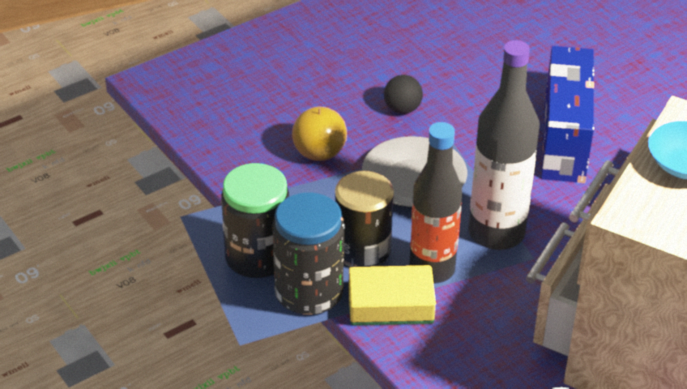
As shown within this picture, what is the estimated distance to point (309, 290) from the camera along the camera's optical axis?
1791mm

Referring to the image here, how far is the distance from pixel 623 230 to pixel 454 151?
1.636 feet

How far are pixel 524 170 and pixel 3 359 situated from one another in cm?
120.6

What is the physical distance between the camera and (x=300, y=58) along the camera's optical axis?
2214mm

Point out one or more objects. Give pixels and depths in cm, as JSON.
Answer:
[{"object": "box", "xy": [568, 114], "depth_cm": 196.9}]

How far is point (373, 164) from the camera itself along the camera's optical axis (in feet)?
6.618

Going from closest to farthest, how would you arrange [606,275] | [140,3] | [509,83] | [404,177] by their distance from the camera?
1. [606,275]
2. [509,83]
3. [404,177]
4. [140,3]

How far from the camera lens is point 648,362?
1656 mm

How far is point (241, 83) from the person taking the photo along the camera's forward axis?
85.34 inches

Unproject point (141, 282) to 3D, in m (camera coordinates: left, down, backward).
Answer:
(0.384, 0.167, -2.776)

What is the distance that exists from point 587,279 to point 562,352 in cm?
16.7

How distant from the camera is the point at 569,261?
5.705 feet

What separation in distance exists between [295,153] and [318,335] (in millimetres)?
703

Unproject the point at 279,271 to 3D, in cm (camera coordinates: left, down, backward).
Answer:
(7.9, 9.5, -179.7)

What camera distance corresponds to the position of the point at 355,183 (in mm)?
1845

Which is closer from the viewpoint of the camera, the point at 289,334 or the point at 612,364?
the point at 612,364

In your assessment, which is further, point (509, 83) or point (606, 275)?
point (509, 83)

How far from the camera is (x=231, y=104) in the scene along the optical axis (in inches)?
83.91
